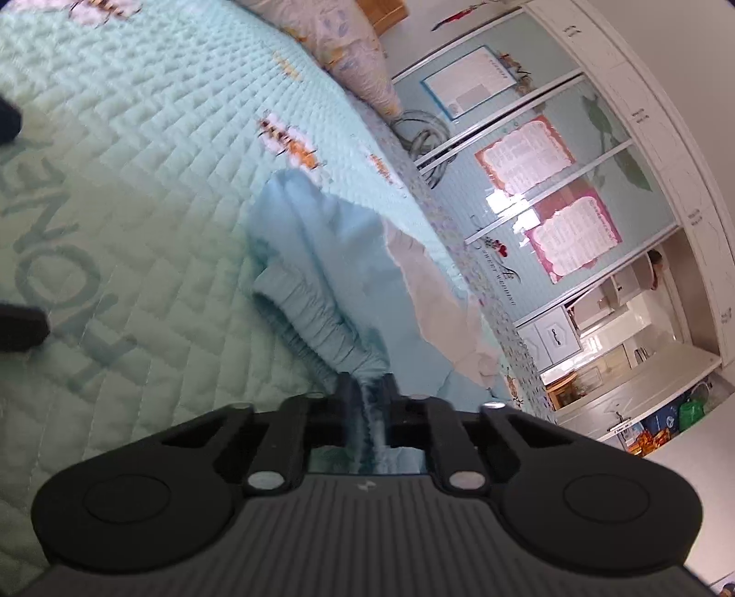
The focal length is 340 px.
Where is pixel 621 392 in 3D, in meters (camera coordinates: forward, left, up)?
(2.403, -2.280, -0.852)

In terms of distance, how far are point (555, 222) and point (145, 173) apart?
252.0 cm

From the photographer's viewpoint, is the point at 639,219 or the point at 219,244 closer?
the point at 219,244

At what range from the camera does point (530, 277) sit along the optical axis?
7.505 ft

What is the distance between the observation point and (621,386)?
2503mm

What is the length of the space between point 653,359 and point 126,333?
3783mm

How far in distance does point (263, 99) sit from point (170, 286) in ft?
1.162

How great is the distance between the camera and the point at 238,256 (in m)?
0.202

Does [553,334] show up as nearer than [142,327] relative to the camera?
No

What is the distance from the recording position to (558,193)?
2.112 metres

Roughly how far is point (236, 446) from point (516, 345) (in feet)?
4.339

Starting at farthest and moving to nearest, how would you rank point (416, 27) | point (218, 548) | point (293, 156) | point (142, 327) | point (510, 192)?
point (510, 192) → point (416, 27) → point (293, 156) → point (142, 327) → point (218, 548)

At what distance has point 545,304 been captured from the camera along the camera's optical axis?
2.276m

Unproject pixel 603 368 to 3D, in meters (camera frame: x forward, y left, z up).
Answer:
(3.062, -2.565, -0.764)

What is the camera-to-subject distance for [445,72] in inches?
86.54

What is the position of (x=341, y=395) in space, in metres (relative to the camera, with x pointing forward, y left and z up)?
(0.103, 0.009, -0.030)

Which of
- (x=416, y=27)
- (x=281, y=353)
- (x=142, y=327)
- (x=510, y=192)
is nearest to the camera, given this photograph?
(x=142, y=327)

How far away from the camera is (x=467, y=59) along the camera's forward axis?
211.3 cm

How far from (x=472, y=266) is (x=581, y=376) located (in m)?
3.156

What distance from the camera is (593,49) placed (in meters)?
1.693

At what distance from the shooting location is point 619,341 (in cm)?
277.7

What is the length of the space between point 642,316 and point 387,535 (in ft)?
12.339

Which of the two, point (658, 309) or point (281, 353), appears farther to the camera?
point (658, 309)
